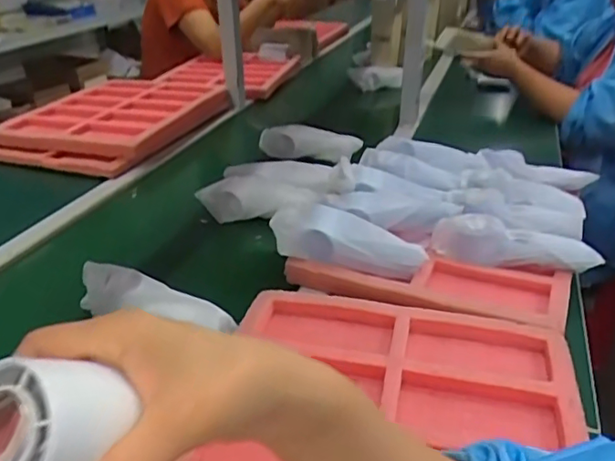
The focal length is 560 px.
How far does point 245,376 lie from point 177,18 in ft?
6.33

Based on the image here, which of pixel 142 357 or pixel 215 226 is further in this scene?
pixel 215 226

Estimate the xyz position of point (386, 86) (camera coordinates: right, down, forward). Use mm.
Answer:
(240, -440, 1714)

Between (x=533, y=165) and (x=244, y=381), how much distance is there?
2.582 feet

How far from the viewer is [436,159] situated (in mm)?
939

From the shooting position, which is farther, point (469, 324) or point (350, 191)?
point (350, 191)

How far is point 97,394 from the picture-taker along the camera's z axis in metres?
0.23

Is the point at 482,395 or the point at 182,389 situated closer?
the point at 182,389

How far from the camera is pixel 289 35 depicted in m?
2.16

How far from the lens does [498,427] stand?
0.51 meters

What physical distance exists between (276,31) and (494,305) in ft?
5.85

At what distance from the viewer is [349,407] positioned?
28.8 cm

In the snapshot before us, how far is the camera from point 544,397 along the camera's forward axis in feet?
1.71

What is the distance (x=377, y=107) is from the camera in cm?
168.7

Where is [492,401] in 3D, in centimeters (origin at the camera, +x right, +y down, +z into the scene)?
(17.2, 15.9, 52.5)

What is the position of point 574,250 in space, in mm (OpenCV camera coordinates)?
(329, 25, 696)

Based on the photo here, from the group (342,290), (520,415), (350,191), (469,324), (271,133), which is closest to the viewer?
(520,415)

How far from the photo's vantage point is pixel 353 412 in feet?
0.95

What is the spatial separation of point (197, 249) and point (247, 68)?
1.17m

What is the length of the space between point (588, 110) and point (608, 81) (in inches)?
5.78

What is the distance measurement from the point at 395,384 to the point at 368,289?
0.15 metres

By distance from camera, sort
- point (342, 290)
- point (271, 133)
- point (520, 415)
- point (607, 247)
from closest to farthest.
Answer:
point (520, 415), point (342, 290), point (271, 133), point (607, 247)

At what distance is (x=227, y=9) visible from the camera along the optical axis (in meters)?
1.35
